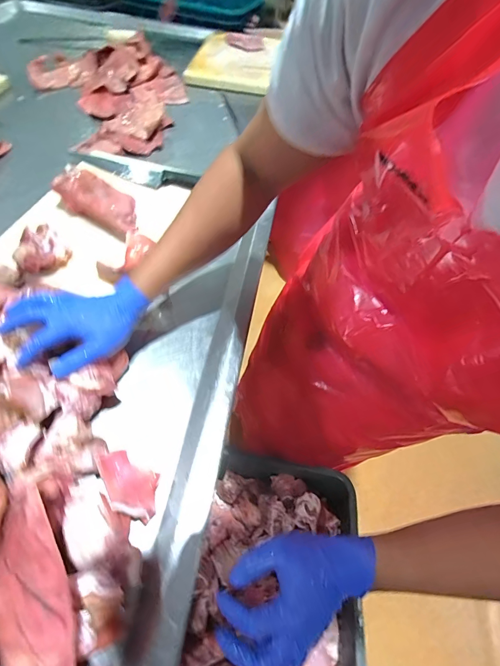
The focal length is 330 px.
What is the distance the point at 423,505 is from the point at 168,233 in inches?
46.85

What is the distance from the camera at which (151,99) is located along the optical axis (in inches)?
34.36

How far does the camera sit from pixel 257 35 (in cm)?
114.1

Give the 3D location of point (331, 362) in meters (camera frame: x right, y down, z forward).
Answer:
(0.112, 0.046, 0.526)

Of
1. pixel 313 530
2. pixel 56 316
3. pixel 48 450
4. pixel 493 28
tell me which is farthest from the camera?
pixel 313 530

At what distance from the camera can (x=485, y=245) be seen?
0.193 meters

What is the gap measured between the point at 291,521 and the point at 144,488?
0.438m

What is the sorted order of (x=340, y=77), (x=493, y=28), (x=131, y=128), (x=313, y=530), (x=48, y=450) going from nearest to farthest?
(x=493, y=28) < (x=340, y=77) < (x=48, y=450) < (x=313, y=530) < (x=131, y=128)

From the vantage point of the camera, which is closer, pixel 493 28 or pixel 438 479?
pixel 493 28

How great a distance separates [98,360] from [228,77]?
3.326 ft

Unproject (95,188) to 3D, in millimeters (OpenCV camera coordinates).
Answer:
(-284, -256, 569)

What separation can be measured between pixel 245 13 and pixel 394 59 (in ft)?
4.742

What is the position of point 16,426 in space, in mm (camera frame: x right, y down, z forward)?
(-265, 106, 335)

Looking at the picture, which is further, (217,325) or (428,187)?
(217,325)

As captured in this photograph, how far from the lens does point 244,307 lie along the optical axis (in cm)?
51.0

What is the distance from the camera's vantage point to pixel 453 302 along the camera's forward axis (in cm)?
23.3

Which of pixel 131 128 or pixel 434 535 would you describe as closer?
pixel 434 535

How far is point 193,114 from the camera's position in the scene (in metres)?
0.893

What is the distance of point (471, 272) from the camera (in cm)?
20.8

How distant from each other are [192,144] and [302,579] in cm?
85.2

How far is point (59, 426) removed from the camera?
0.333 metres

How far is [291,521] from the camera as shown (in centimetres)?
67.3

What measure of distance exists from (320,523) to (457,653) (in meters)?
0.731
